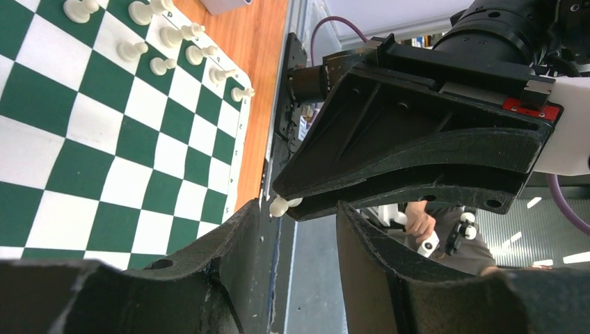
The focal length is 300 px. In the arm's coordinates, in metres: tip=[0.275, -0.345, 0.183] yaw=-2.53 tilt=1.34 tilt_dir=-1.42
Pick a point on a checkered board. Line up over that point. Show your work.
Checkered board: at (122, 137)
Spot straight below the gripper: (96, 207)
Gap right in the image: about 0.013 m
Gap up in the image: about 0.058 m
Image right, in the arm's axes = (cos(yaw), sin(yaw)) = (cos(-2.53), sin(-2.53)) = (-0.819, -0.574)
Image up, in the arm's axes = (-sin(yaw), cos(yaw)) = (0.574, -0.819)
Move = gap right * image right + gap up * image up = 0.013 * (-0.819, -0.574) + 0.058 * (0.574, -0.819) = (0.023, -0.055) m
New position = tip + move = (0.275, -0.345) + (0.023, -0.055) = (0.298, -0.400) m
Length of the move = sqrt(0.023^2 + (-0.055)^2) = 0.060 m
Lined up before the move (within 0.02 m)? 0.060 >= 0.02, so no
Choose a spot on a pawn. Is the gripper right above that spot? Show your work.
Pawn: at (161, 65)
Spot straight below the gripper: (96, 207)
Gap right in the image: about 0.038 m
Gap up in the image: about 0.134 m
Image right, in the arm's axes = (cos(yaw), sin(yaw)) = (cos(-2.53), sin(-2.53)) = (-0.819, -0.574)
Image up, in the arm's axes = (-sin(yaw), cos(yaw)) = (0.574, -0.819)
Move = gap right * image right + gap up * image up = 0.038 * (-0.819, -0.574) + 0.134 * (0.574, -0.819) = (0.046, -0.132) m
New position = tip + move = (0.275, -0.345) + (0.046, -0.132) = (0.321, -0.477) m
Length of the move = sqrt(0.046^2 + (-0.132)^2) = 0.140 m
Lined up (within 0.02 m)? 0.140 >= 0.02, so no
